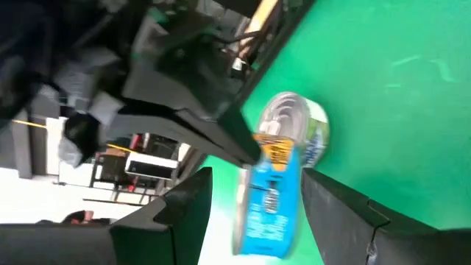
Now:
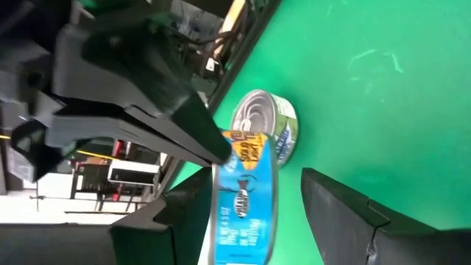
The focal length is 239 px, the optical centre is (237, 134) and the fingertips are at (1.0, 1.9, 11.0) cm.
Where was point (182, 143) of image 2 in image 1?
[223, 145]
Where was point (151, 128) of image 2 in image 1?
[196, 129]
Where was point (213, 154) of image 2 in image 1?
[248, 155]
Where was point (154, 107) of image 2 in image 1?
[203, 112]
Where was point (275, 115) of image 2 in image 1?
[305, 118]
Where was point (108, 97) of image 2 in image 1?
[165, 101]
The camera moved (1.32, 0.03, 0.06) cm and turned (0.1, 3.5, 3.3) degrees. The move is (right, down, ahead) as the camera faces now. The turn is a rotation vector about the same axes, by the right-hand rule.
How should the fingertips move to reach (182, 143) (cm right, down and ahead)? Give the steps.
In image 1: (223, 145)
Lens distortion: small
With the camera's turn undone = (223, 145) rotated by (-0.1, -3.5, -3.3) degrees = (209, 147)
Disparity in x = 209 - 182 = 27 px
Pixels from centre = 209 - 237 = -28 px
Depth = (focal length * move right - pixels from centre * move ahead) / disparity = (239 * 1.32 - (-28) * 0.06) / 27 = (315.48 - (-1.68)) / 27 = 317.16 / 27 = 11.7 cm
Right of the camera = (x - centre x) * depth / focal length = (182 - 237) * 11.7 / 239 = -2.7 cm
Down from the camera = (y - centre y) * depth / focal length = (143 - 134) * 11.7 / 239 = 0.4 cm
From the fingertips = (right, down, depth) - fingertips = (-2.7, 0.4, 11.7) - (1.0, 1.9, 11.0) = (-3.7, -1.5, 0.7) cm
Between the fingers? maybe
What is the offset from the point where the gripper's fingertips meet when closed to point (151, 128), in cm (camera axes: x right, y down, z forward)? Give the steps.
In image 1: (196, 129)
Lens distortion: small
With the camera's turn undone = (196, 129) rotated by (-0.1, -3.5, -3.3) degrees = (181, 132)
Disparity in x = 181 - 151 = 30 px
Pixels from centre = 181 - 237 = -56 px
Depth = (focal length * move right - pixels from centre * move ahead) / disparity = (239 * 1.32 - (-56) * 0.06) / 30 = (315.48 - (-3.36)) / 30 = 318.84 / 30 = 10.6 cm
Right of the camera = (x - centre x) * depth / focal length = (151 - 237) * 10.6 / 239 = -3.8 cm
Down from the camera = (y - centre y) * depth / focal length = (128 - 134) * 10.6 / 239 = -0.3 cm
From the fingertips = (right, down, depth) - fingertips = (-3.8, -0.3, 10.6) - (1.0, 1.9, 11.0) = (-4.8, -2.2, -0.4) cm
Between the fingers? no
